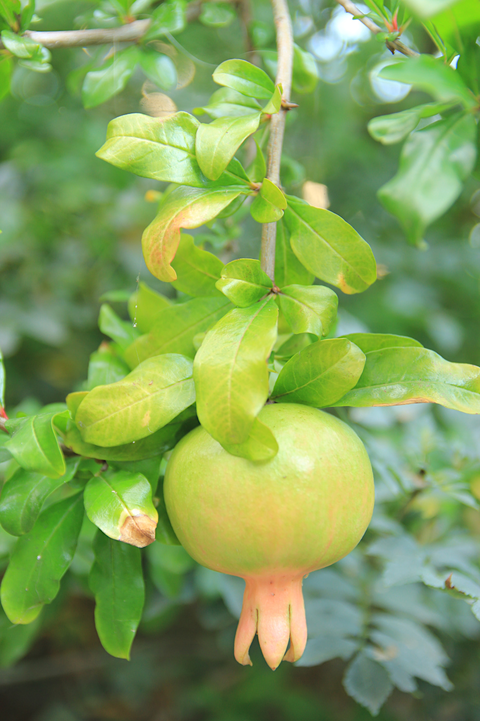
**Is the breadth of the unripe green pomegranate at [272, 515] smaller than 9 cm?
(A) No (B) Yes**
(B)

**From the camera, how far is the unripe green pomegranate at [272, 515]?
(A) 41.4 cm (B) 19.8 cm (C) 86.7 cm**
(B)

